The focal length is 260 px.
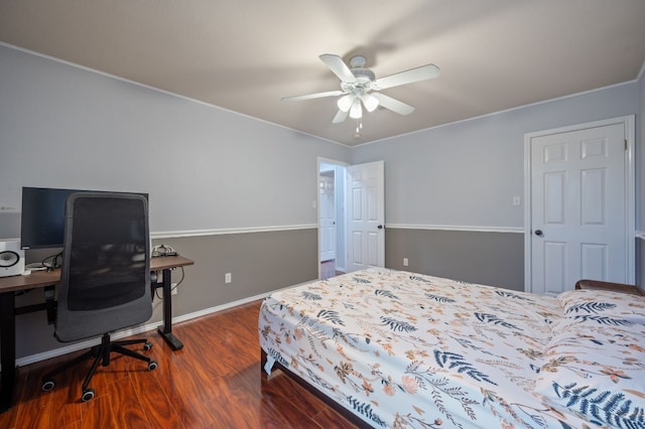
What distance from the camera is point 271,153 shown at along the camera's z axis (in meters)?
3.56

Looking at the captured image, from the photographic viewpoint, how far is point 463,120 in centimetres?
346

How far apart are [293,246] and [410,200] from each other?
1903 millimetres

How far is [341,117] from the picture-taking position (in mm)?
2510

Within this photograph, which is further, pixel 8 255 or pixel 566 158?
pixel 566 158

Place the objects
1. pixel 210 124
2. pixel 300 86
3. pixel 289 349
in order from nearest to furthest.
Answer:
pixel 289 349 < pixel 300 86 < pixel 210 124

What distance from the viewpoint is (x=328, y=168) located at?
5922 millimetres

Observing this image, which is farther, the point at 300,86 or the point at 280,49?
the point at 300,86

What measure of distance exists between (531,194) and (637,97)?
3.84 ft

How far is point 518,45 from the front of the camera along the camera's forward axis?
190 cm

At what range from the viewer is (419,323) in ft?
4.53

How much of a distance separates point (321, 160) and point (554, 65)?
9.37 ft

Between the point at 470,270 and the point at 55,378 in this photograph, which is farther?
the point at 470,270

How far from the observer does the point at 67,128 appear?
7.04 feet

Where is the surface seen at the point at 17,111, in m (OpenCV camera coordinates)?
(-2.27, -0.77, 1.96)

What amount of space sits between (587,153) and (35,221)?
4851mm

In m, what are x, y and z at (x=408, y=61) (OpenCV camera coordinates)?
(0.69, -1.22, 2.10)

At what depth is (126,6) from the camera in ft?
5.09

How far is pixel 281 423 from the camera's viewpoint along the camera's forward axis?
1.44 metres

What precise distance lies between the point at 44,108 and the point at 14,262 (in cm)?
121

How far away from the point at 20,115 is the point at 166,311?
74.0 inches

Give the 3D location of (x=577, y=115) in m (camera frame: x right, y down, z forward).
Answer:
(2.68, -1.04, 2.75)

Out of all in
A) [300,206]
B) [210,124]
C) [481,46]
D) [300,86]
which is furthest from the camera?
[300,206]
